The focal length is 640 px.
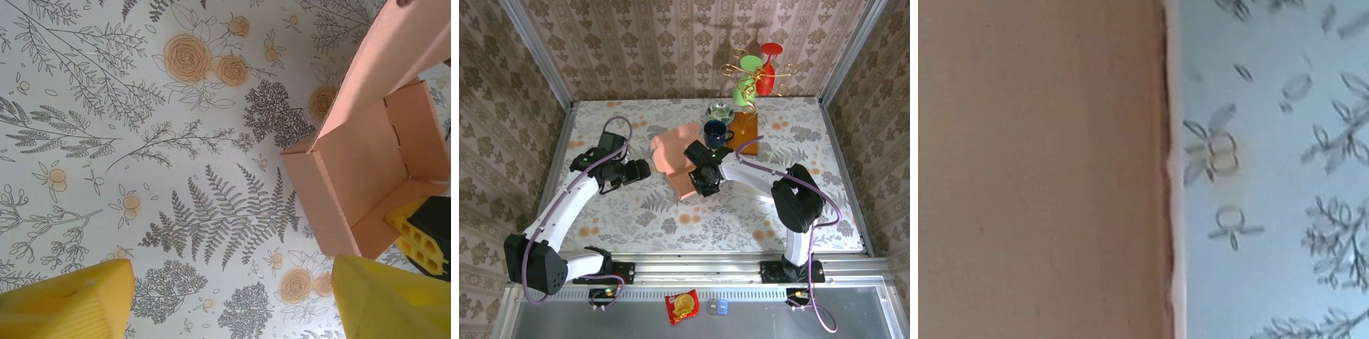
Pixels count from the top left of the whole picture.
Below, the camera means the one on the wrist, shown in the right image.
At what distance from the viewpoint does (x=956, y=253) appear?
126 millimetres

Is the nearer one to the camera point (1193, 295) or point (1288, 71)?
point (1288, 71)

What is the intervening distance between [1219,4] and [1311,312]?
69mm

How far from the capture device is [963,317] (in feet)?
0.43

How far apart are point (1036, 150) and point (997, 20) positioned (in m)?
0.02

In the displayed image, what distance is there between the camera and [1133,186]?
11.3cm

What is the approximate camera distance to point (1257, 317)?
0.14 metres

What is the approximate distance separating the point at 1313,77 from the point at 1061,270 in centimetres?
5.8

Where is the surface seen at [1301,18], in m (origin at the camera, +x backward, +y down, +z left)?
(-0.106, -0.025, -0.026)

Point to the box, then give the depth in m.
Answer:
(923, 209), 0.124 m

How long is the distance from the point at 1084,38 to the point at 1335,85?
0.142 feet

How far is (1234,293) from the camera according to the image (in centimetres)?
13.8

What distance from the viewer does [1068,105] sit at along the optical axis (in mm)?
110

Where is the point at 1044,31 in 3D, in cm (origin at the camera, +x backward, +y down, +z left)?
(-10.6, -2.2, 1.6)

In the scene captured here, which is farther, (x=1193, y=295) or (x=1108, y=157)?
(x=1193, y=295)

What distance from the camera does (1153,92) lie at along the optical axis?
10.6 cm

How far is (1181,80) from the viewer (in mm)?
116
